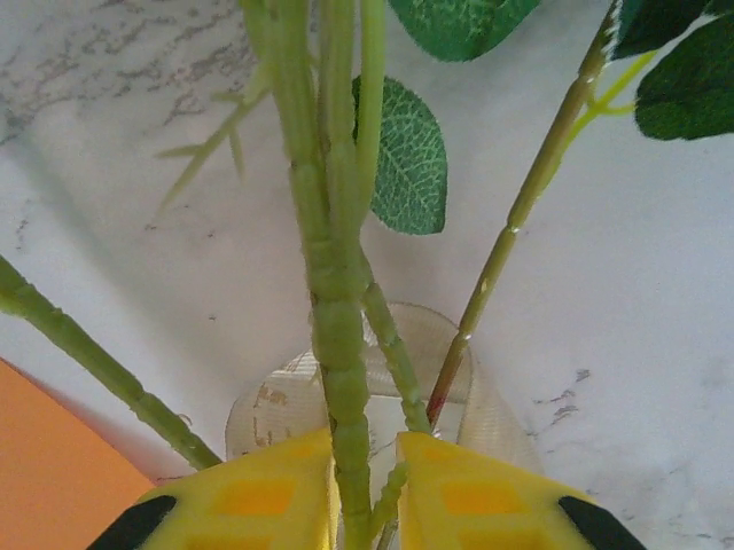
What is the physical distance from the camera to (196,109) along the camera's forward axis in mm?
86

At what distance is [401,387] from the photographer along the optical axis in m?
0.10

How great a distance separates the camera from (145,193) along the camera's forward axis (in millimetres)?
89

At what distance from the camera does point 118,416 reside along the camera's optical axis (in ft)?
0.33

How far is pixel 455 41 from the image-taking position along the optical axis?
0.254ft

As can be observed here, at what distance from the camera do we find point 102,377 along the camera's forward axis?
0.10 m

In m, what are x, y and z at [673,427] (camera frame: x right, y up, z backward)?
(0.081, -0.040, -0.118)

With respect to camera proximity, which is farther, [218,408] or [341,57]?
[218,408]

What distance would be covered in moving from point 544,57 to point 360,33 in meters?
0.04

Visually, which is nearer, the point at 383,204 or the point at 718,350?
the point at 383,204

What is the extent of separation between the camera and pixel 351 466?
0.08m

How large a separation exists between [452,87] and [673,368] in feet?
0.29

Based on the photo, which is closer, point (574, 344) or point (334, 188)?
point (334, 188)

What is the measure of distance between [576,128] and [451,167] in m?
0.03

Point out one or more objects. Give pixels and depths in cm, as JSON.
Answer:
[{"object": "green stems", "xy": [332, 265], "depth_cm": 6.8}, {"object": "paper", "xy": [46, 481], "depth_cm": 10.3}]

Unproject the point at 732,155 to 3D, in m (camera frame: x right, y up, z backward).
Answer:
(0.082, 0.028, -0.100)

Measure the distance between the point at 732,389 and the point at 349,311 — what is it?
0.11 meters

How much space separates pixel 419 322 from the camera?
4.04 inches
